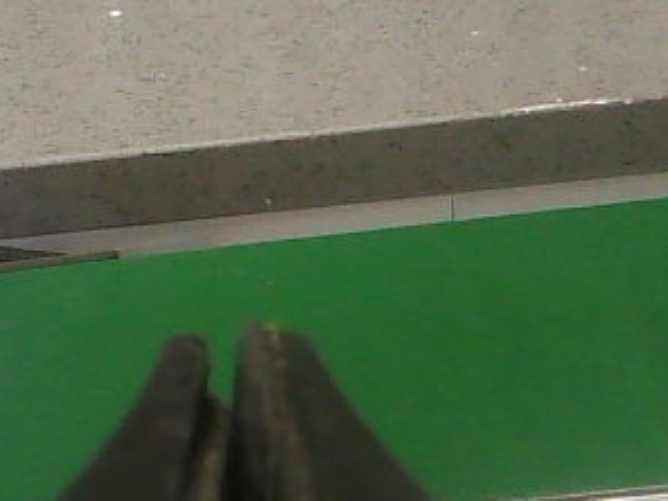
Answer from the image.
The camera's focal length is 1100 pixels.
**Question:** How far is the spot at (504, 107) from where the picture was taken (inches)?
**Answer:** Looks like 20.0 in.

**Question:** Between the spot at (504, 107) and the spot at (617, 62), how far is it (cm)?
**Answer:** It comes to 6.6 cm.

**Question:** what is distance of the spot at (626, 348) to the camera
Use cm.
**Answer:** It's 41.5 cm away.

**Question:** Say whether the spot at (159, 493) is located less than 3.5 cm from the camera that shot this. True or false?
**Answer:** false

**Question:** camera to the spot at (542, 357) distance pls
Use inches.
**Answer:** The spot at (542, 357) sits about 16.3 in away.

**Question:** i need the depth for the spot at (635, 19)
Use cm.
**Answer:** Approximately 56.6 cm.

